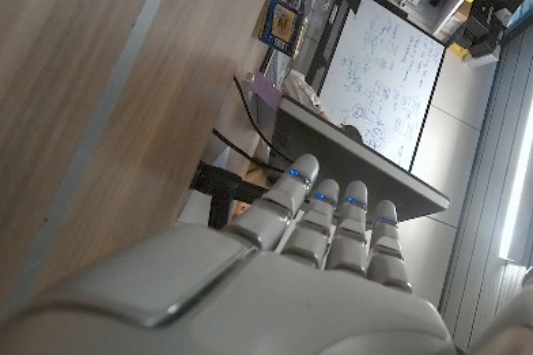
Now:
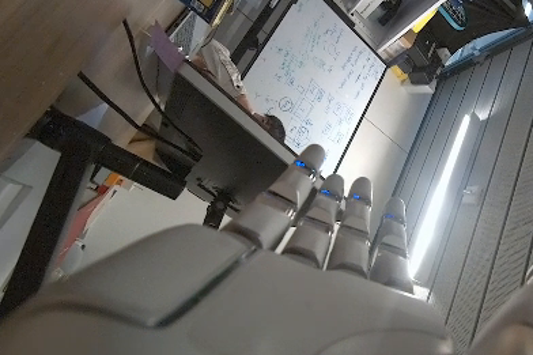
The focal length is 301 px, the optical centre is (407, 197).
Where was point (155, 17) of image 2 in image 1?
[251, 64]
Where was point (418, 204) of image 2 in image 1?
[499, 179]
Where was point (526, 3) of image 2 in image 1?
out of view
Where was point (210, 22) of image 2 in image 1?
[291, 55]
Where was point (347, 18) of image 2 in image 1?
[399, 10]
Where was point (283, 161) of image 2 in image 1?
[374, 166]
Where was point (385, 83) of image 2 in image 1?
[446, 64]
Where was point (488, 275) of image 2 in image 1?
out of view
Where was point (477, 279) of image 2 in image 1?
out of view
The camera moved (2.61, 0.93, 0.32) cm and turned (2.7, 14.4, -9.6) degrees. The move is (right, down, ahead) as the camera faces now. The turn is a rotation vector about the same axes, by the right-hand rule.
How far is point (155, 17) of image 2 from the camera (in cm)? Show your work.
In image 1: (251, 64)
Lens distortion: small, but non-square pixels can throw off triangulation
Depth by eye ≈ 55.8 cm
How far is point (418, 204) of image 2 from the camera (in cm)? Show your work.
In image 1: (499, 179)
Lens distortion: small
Corrected for the turn = (499, 179) rotated by (-2.7, -14.4, 9.6) degrees = (421, 202)
Disparity in x = 421 − 418 = 3 px, too small to triangulate
Depth by eye ≈ 237.7 cm
